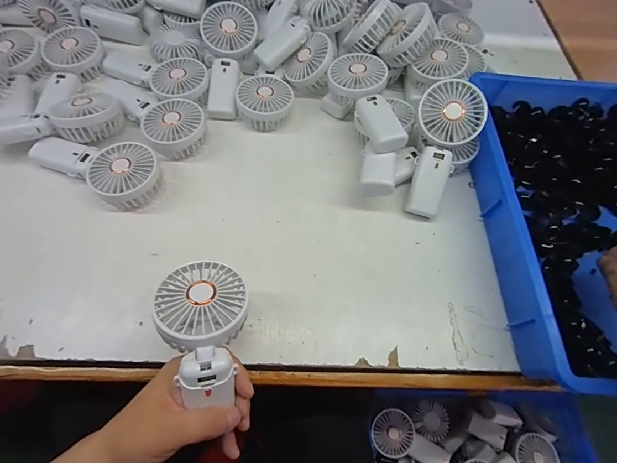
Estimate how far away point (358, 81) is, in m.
0.492
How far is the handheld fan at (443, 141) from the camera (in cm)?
46.8
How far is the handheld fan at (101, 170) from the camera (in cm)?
45.2
